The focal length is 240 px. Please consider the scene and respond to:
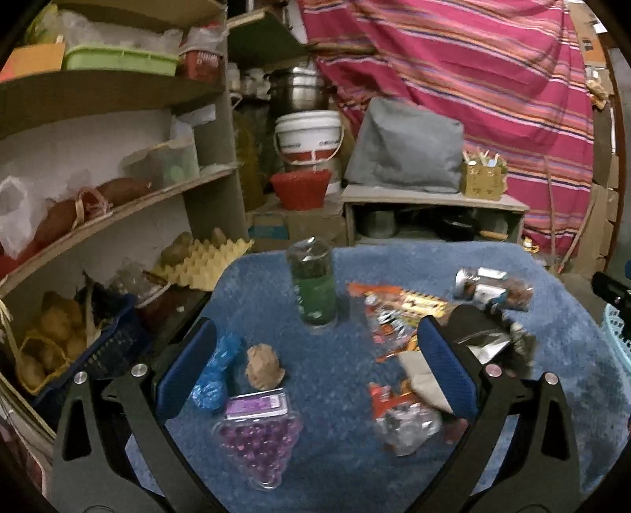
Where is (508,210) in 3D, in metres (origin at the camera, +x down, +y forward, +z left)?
(-0.162, 0.747, -0.776)

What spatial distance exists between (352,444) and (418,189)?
2.931 feet

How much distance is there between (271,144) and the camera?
104.5 cm

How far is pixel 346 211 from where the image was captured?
2.873 ft

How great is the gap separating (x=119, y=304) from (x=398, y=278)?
0.576m

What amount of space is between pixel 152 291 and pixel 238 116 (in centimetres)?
72.1

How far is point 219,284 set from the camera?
48.4 centimetres

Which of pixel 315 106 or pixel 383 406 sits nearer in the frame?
pixel 383 406

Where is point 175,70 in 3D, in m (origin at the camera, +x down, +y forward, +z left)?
(-0.474, 0.426, 0.370)

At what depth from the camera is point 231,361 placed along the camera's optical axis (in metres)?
0.269

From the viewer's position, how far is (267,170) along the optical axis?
1077 mm

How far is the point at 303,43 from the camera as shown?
88.6 centimetres

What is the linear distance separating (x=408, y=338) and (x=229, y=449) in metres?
0.256

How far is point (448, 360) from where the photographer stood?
0.247ft

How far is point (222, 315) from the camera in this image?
1.252ft

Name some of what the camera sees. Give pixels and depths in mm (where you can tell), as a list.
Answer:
- dark crate (99, 355)
- silver foil wrapper (406, 422): 144 mm
- blue cloth-covered table (347, 379): 261 mm
- crumpled brown paper (262, 369): 236 mm
- purple bead packet (258, 438): 186 mm
- blue wrapper (215, 375): 228 mm

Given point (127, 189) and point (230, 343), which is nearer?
point (230, 343)

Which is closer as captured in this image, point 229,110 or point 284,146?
point 229,110
